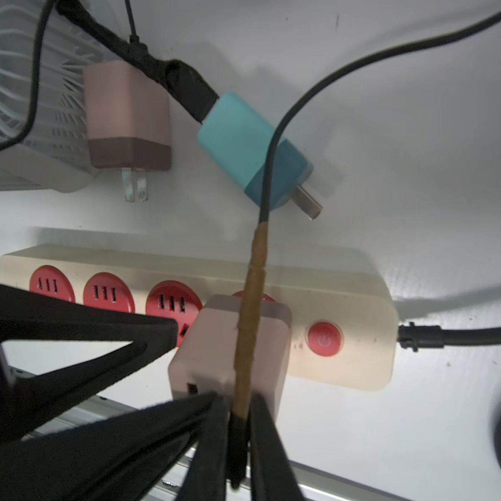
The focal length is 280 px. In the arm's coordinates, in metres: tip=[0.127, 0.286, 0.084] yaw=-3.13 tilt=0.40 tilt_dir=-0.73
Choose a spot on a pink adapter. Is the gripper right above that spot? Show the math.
Pink adapter: at (211, 350)
Where the gripper would land: (239, 410)
Error right in the image ≈ -0.014 m
Error up in the image ≈ 0.014 m
Image right, in the arm's axes = (cos(yaw), sin(yaw)) = (cos(-3.13), sin(-3.13)) = (-1.000, -0.012)
Image up, in the arm's axes = (-sin(yaw), cos(yaw)) = (0.012, -1.000)
Move = error right * image right + error up * image up = -0.014 * (-1.000, -0.012) + 0.014 * (0.012, -1.000) = (0.014, -0.014) m
Target = tip + move = (0.127, 0.286) + (0.014, -0.014) = (0.141, 0.272) m
Length of the move = sqrt(0.014^2 + (-0.014)^2) = 0.01980 m
Lined up (within 0.02 m)? 0.01980 < 0.02, so yes
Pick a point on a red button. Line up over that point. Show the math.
Red button: at (324, 339)
Where the gripper would land: (239, 410)
Error right in the image ≈ 0.026 m
Error up in the image ≈ 0.003 m
Image right, in the arm's axes = (cos(yaw), sin(yaw)) = (cos(-3.13), sin(-3.13)) = (-1.000, -0.012)
Image up, in the arm's axes = (-sin(yaw), cos(yaw)) = (0.012, -1.000)
Move = error right * image right + error up * image up = 0.026 * (-1.000, -0.012) + 0.003 * (0.012, -1.000) = (-0.026, -0.003) m
Target = tip + move = (0.127, 0.286) + (-0.026, -0.003) = (0.101, 0.283) m
Length of the move = sqrt((-0.026)^2 + (-0.003)^2) = 0.026 m
Lined up before the move (within 0.02 m)? 0.026 >= 0.02, so no
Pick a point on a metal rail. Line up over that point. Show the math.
Metal rail: at (343, 487)
Where the gripper would land: (239, 410)
Error right in the image ≈ 0.045 m
Error up in the image ≈ -0.109 m
Image right, in the arm's axes = (cos(yaw), sin(yaw)) = (cos(-3.13), sin(-3.13)) = (-1.000, -0.012)
Image up, in the arm's axes = (-sin(yaw), cos(yaw)) = (0.012, -1.000)
Move = error right * image right + error up * image up = 0.045 * (-1.000, -0.012) + (-0.109) * (0.012, -1.000) = (-0.046, 0.108) m
Target = tip + move = (0.127, 0.286) + (-0.046, 0.108) = (0.081, 0.394) m
Length of the move = sqrt((-0.046)^2 + 0.108^2) = 0.117 m
Lined up before the move (within 0.02 m)? 0.117 >= 0.02, so no
